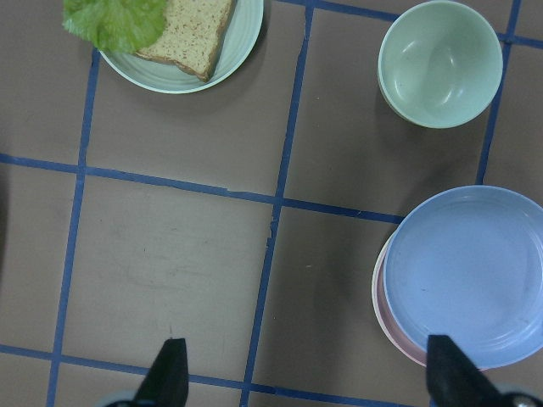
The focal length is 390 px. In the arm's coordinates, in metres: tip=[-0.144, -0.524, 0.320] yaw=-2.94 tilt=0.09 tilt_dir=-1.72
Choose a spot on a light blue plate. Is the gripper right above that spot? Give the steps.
Light blue plate: pixel (464, 259)
Going straight down, the gripper lands at: (277, 244)
Offset right in the image ≈ 0.231 m
Offset up in the image ≈ -0.024 m
Image right, in the arm's axes = (cos(yaw), sin(yaw)) = (cos(-2.94), sin(-2.94)) = (-0.980, -0.200)
Image up, in the arm's axes = (-sin(yaw), cos(yaw)) = (0.200, -0.980)
Move = offset right * image right + offset up * image up = 0.231 * (-0.980, -0.200) + (-0.024) * (0.200, -0.980) = (-0.231, -0.023) m
New position = tip + move = (-0.144, -0.524) + (-0.231, -0.023) = (-0.375, -0.547) m
Length of the move = sqrt((-0.231)^2 + (-0.023)^2) = 0.232 m
Lined up (within 0.02 m)? 0.232 >= 0.02, so no
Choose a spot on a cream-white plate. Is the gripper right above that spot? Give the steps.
Cream-white plate: pixel (163, 78)
Going straight down, the gripper lands at: (277, 244)
Offset right in the image ≈ -0.130 m
Offset up in the image ≈ 0.202 m
Image right, in the arm's axes = (cos(yaw), sin(yaw)) = (cos(-2.94), sin(-2.94)) = (-0.980, -0.200)
Image up, in the arm's axes = (-sin(yaw), cos(yaw)) = (0.200, -0.980)
Move = offset right * image right + offset up * image up = -0.130 * (-0.980, -0.200) + 0.202 * (0.200, -0.980) = (0.168, -0.172) m
New position = tip + move = (-0.144, -0.524) + (0.168, -0.172) = (0.024, -0.696) m
Length of the move = sqrt(0.168^2 + (-0.172)^2) = 0.240 m
Lined up (within 0.02 m)? 0.240 >= 0.02, so no
